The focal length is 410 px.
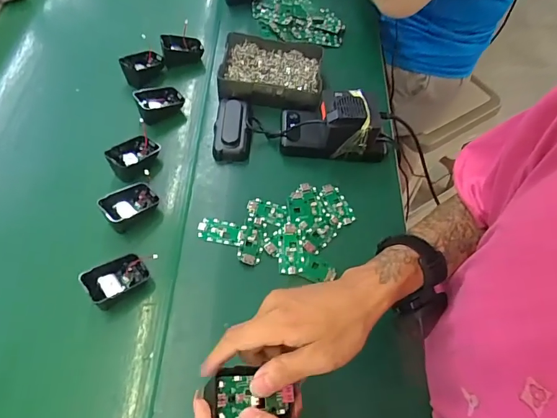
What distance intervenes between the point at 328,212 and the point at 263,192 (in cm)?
9.3

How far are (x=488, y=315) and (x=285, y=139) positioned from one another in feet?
1.176

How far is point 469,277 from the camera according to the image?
1.206 feet

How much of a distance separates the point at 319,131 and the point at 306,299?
296mm

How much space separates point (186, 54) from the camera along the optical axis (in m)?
0.684

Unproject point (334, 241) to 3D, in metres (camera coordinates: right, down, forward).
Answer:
(0.074, 0.043, 0.538)

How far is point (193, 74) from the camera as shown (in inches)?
27.76

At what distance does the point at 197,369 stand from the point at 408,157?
2.552ft

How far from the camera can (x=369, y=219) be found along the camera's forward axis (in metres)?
0.560

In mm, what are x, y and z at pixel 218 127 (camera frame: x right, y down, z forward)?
(-86, -116, 584)

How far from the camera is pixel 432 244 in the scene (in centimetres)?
41.1

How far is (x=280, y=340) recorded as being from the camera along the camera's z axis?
0.318m

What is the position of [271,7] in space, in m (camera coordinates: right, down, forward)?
(-0.012, -0.379, 0.773)

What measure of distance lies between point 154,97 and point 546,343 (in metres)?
0.576

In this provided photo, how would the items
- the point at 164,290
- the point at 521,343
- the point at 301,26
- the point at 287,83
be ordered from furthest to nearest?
the point at 301,26, the point at 287,83, the point at 164,290, the point at 521,343

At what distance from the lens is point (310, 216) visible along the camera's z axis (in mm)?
551

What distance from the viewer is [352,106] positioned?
0.554 meters

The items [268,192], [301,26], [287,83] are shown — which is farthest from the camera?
[301,26]

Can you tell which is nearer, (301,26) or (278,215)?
(278,215)

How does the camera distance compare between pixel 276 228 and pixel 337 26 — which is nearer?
pixel 276 228

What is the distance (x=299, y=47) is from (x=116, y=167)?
0.363m

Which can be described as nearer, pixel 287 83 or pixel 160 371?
pixel 160 371

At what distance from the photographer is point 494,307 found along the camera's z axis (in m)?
0.318
